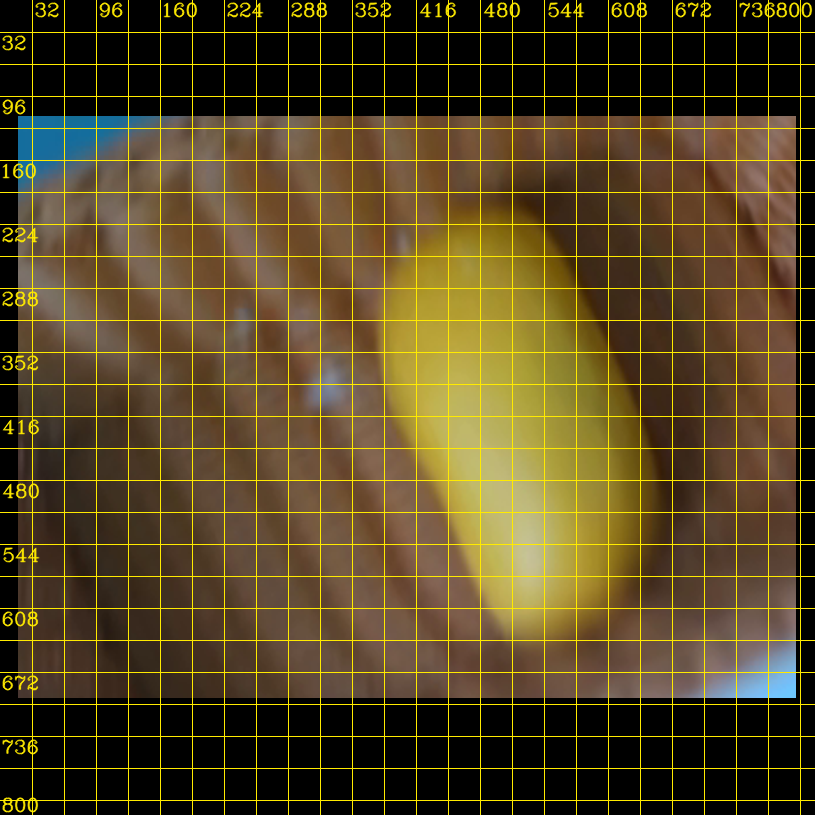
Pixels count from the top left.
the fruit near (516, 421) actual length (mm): 119
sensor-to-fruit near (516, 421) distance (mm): 383
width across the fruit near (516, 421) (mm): 64
